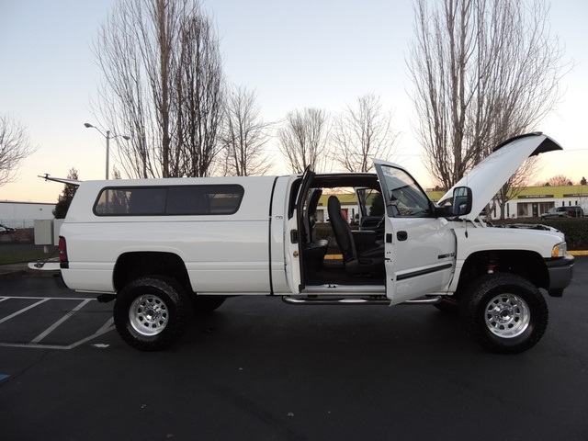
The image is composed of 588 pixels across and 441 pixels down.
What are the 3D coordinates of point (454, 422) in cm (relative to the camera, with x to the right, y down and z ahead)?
(120, 152, 306)

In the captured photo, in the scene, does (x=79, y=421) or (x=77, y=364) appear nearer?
(x=79, y=421)

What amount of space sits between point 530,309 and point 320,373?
94.8 inches

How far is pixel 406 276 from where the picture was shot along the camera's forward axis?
4.26m

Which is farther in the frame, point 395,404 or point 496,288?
point 496,288

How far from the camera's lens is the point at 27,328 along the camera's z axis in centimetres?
585

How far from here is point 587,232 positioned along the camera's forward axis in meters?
14.2

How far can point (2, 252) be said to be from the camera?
57.7 ft

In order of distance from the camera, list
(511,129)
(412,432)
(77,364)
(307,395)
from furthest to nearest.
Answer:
(511,129)
(77,364)
(307,395)
(412,432)

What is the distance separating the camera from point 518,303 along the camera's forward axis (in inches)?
177

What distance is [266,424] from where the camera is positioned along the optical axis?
121 inches

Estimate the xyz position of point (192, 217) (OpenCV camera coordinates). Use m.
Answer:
(-1.16, -0.04, 4.64)

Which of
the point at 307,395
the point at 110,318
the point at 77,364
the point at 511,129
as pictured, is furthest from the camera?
the point at 511,129

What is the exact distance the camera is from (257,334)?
5.37 meters

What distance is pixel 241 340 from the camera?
16.9 feet

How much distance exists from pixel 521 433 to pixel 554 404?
24.4 inches

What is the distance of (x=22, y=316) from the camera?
653 centimetres

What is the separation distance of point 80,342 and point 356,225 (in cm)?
518

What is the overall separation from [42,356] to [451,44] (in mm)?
12623

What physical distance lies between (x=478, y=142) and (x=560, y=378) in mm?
9542

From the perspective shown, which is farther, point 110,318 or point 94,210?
point 110,318

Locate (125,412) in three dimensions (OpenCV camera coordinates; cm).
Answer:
(-137, 155, 330)

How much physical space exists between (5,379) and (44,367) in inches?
14.6
